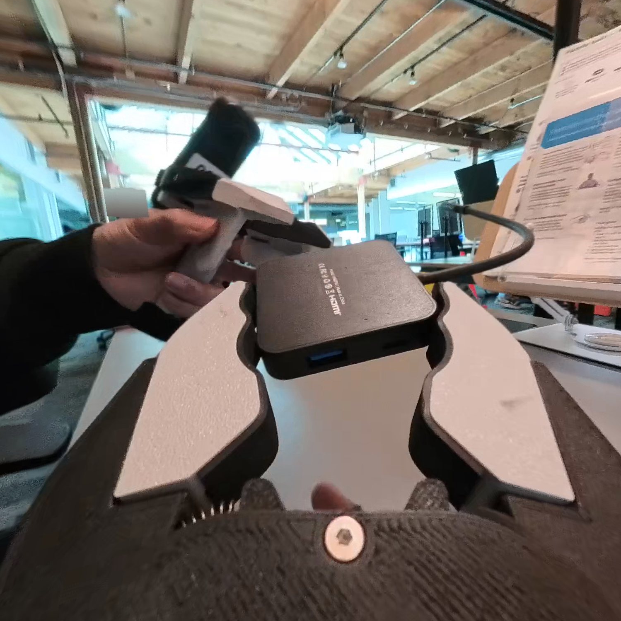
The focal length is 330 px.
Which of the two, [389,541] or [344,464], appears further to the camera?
[344,464]

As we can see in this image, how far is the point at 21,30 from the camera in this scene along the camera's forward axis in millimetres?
3995

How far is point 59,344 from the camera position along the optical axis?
1.018ft

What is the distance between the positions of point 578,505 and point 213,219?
211 millimetres

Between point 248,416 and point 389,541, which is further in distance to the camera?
point 248,416

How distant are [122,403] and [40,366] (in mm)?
308

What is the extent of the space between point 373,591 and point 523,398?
0.174ft

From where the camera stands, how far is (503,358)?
0.084 meters

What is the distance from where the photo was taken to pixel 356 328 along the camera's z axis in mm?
103

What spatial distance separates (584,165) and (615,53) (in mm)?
202

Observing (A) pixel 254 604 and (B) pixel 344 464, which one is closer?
(A) pixel 254 604

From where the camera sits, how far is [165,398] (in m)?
0.082

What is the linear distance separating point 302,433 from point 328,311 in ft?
0.734

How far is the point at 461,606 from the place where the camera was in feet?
0.138

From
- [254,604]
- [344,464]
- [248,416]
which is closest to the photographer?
[254,604]

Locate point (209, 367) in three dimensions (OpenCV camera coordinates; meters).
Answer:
(-0.025, 0.015, 0.089)

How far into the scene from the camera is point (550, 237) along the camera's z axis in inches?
16.77

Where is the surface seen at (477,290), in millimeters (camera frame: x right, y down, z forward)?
(1732, -206, 3271)

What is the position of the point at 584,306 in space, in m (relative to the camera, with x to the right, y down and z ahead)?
(1.466, -0.020, 1.630)

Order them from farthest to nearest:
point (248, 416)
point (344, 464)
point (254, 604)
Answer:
point (344, 464), point (248, 416), point (254, 604)

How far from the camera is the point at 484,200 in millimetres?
1927

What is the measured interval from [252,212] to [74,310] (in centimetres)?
19.5

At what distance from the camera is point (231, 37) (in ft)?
13.607
